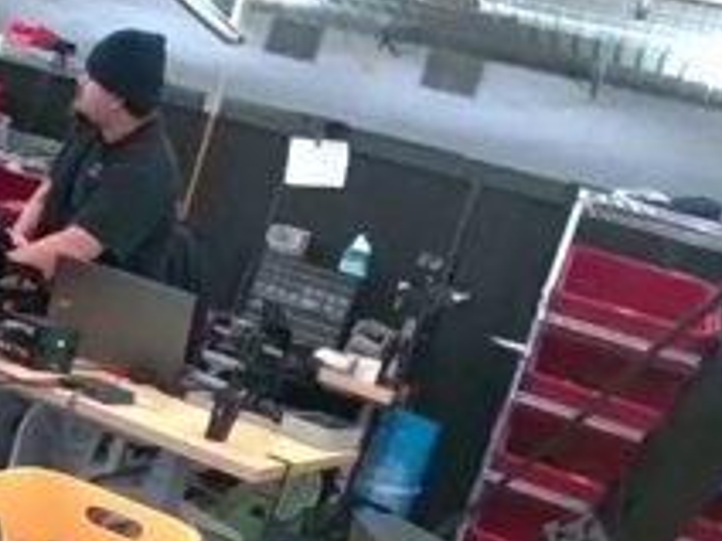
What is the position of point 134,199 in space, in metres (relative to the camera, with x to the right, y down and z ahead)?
(-0.508, -0.163, 2.466)

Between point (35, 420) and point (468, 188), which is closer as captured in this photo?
point (35, 420)

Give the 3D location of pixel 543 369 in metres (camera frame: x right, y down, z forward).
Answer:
(0.668, 0.390, 4.517)

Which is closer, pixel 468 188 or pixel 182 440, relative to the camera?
pixel 182 440

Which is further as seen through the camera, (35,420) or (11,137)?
(11,137)

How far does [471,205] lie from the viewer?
5010mm

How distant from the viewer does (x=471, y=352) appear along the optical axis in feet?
15.89

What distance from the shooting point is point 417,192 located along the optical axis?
5.12m

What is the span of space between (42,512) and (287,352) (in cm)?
183.6

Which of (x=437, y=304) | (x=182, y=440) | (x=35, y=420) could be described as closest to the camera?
(x=182, y=440)

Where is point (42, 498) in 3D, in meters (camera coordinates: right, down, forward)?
(-0.234, 0.169, 0.783)

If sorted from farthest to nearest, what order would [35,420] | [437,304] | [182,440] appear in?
[437,304] > [35,420] > [182,440]

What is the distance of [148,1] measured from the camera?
5327mm

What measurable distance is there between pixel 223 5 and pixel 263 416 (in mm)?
3310

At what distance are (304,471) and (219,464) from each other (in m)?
0.24

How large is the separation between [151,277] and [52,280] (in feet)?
0.77

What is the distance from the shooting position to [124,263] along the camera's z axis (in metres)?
2.52

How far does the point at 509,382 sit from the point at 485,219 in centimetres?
70.9

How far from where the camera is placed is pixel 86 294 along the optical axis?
2.48 meters

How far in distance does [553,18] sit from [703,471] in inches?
177.07

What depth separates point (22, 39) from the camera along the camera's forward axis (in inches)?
203.64

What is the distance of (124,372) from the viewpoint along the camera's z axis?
2.46 metres

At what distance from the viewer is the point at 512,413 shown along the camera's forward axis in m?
4.49
